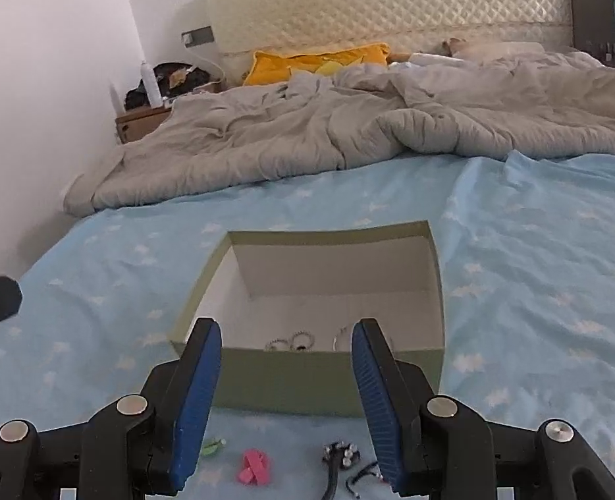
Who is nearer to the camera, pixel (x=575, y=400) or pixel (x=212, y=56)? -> pixel (x=575, y=400)
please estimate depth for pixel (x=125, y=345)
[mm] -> roughly 490 mm
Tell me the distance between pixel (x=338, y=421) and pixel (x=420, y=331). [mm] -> roughly 141 mm
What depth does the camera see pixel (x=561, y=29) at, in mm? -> roughly 1393 mm
